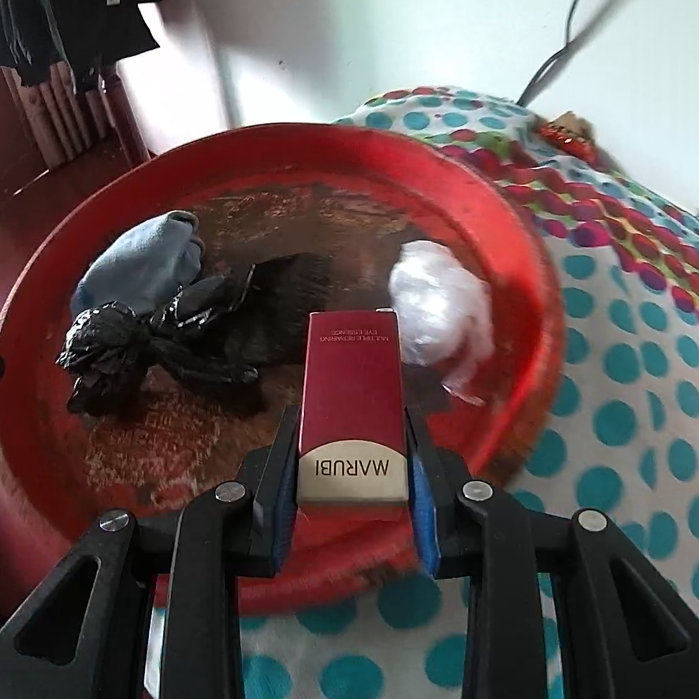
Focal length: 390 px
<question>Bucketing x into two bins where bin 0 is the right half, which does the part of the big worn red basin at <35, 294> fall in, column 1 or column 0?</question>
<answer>column 1</answer>
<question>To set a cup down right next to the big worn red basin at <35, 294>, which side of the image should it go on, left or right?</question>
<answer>left</answer>
